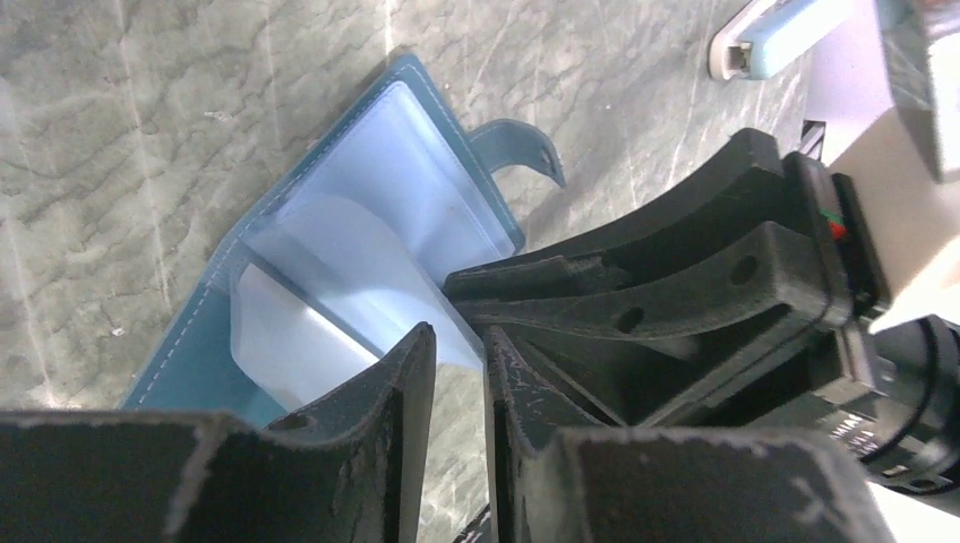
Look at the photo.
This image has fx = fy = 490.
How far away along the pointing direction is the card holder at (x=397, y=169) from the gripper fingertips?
~2.1 in

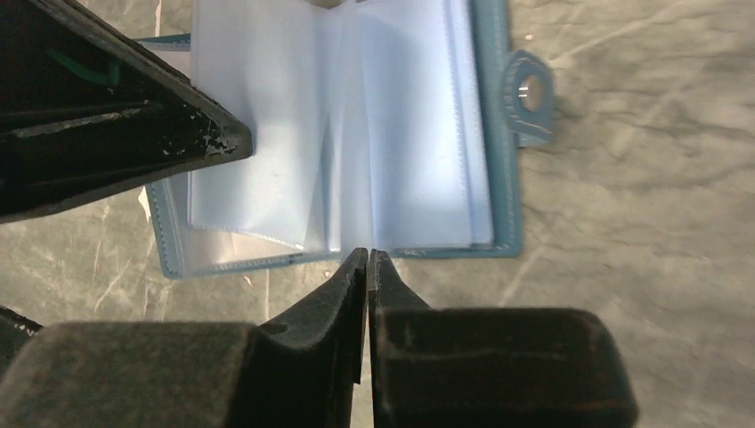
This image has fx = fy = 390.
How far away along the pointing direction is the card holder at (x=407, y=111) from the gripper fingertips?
~1.7 in

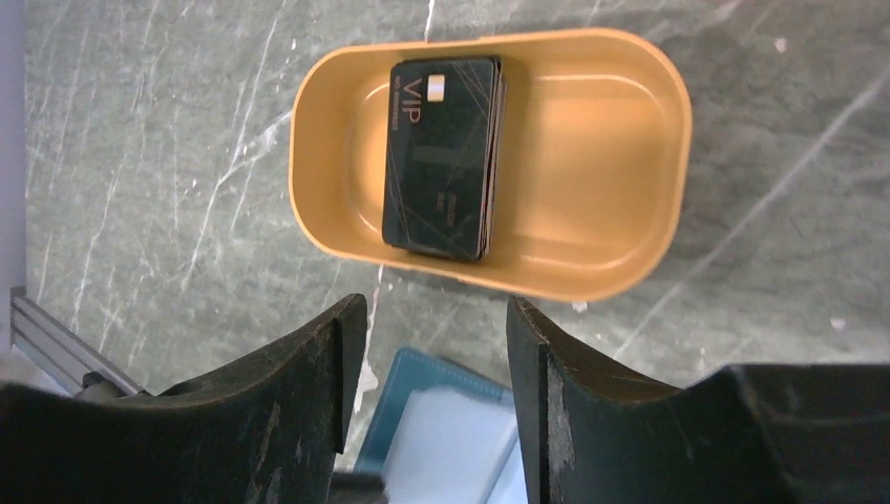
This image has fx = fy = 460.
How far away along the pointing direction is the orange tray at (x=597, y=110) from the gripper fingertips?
~3.8 in

